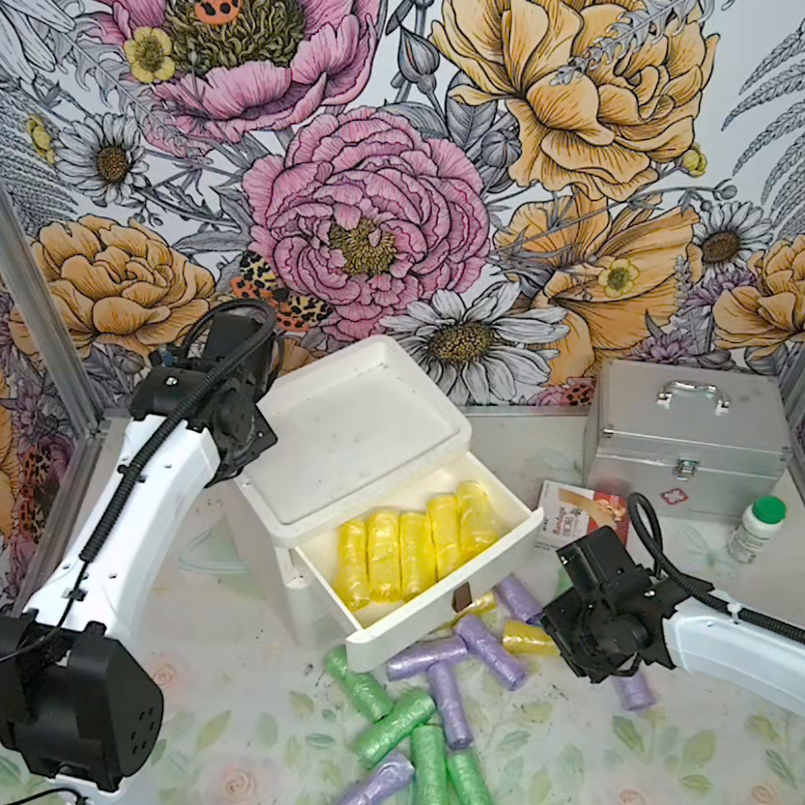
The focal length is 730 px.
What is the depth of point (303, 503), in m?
0.804
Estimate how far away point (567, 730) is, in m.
0.901
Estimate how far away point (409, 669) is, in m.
0.919
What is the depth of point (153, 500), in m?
0.531
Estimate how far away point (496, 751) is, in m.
0.881
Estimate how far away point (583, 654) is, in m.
0.781
